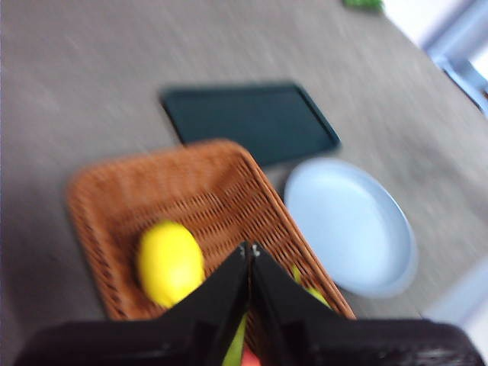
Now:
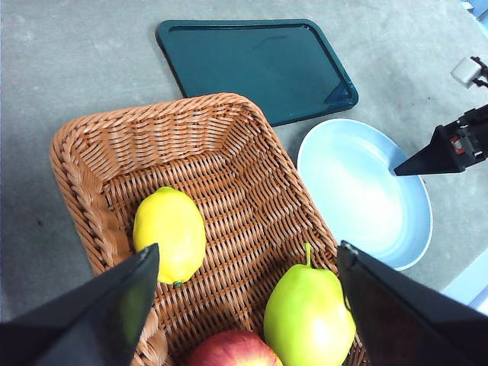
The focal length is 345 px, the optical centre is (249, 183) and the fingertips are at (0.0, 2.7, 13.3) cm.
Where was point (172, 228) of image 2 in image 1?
[173, 257]
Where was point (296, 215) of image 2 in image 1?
[285, 243]
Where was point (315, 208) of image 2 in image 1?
[301, 236]
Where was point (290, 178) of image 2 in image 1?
[277, 210]
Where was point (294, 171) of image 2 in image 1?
[281, 204]
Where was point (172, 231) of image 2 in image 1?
[173, 259]
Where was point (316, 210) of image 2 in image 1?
[302, 239]
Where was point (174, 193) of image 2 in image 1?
[174, 227]
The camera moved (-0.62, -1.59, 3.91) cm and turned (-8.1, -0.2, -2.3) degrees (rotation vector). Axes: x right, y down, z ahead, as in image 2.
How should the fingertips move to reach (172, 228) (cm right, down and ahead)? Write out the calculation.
In image 1: (173, 257)
Lens distortion: small
Corrected for the turn = (173, 257) rotated by (8.1, 0.2, 2.3) degrees = (174, 204)
Parallax in y = 204 - 228 = -24 px
Pixels from centre = 204 - 183 = 21 px
Depth = (focal length * move down - pixels from centre * move ahead) / parallax = (345 * (-1.59) - 21 * 3.91) / (-24) = (-548.55 - 82.11) / (-24) = -630.66 / (-24) = 26.3 cm
Right of the camera = (x - centre x) * depth / focal length = (172 - 249) * 26.3 / 345 = -5.9 cm
Down from the camera = (y - centre y) * depth / focal length = (228 - 183) * 26.3 / 345 = 3.4 cm
From the fingertips = (right, down, depth) - fingertips = (-5.9, 3.4, 26.3) - (0.0, 2.7, 13.3) = (-5.9, 0.7, 13.0) cm
Would closing now pinch that exact spot? no
